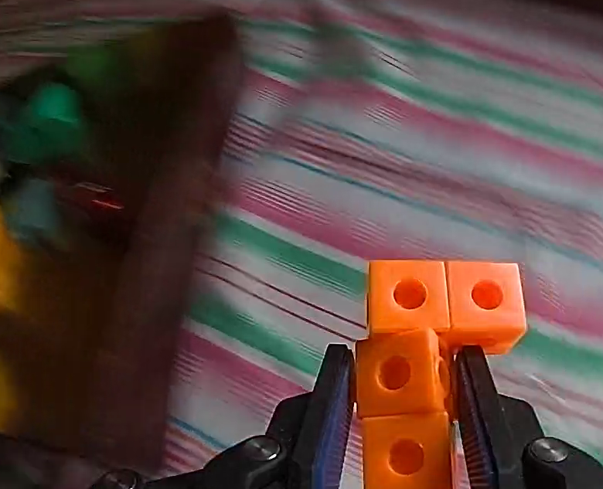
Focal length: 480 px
Q1. what is distance of the spot at pixel (76, 18) to the camera
Reply in plain English.
A1. Along the camera's viewing axis, the spot at pixel (76, 18) is 0.51 m out.

Q2. Which is nearer to us in this shot, the spot at pixel (528, 354) or the spot at pixel (41, 252)? Reply in plain English.
A2. Between the spot at pixel (528, 354) and the spot at pixel (41, 252), the lens is nearest to the spot at pixel (528, 354).

Q3. Is distance camera to the spot at pixel (287, 473) smaller than 0.2 m?
A3. yes

Q4. What is the Euclidean distance between the spot at pixel (123, 181) and the spot at pixel (76, 18)? Reply in plain English.
A4. The straight-line distance between the spot at pixel (123, 181) and the spot at pixel (76, 18) is 0.37 m.

Q5. From this vantage point, how far off is the spot at pixel (243, 389)? Reply in plain English.
A5. The z-distance from the camera to the spot at pixel (243, 389) is 0.20 m.

Q6. Depth to the spot at pixel (123, 181), please. Reply in plain English.
A6. The range from the camera to the spot at pixel (123, 181) is 0.30 m.

Q7. Depth to the spot at pixel (591, 312), please. Reply in plain English.
A7. The spot at pixel (591, 312) is at a depth of 0.19 m.

